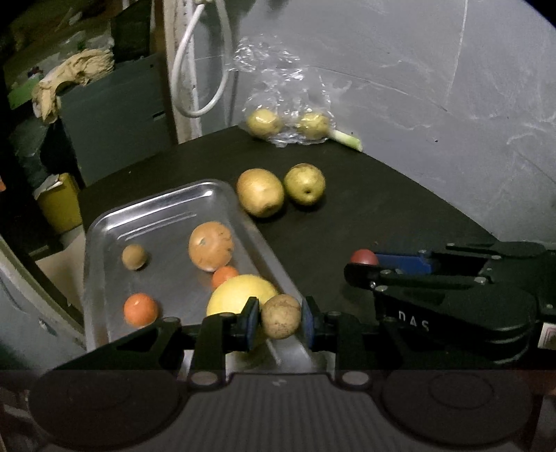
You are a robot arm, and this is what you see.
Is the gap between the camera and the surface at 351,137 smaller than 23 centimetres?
No.
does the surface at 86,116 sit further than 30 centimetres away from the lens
Yes.
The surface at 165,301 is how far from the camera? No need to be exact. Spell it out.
Twenty-three centimetres.
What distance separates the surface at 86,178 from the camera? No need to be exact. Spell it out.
Eighty-six centimetres.
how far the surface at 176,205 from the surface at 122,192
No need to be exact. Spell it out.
Eleven centimetres.
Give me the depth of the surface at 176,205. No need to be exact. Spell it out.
Thirty-three centimetres.
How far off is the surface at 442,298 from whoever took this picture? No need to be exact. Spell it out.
Ten centimetres.
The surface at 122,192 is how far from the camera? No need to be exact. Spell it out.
Thirty-five centimetres.
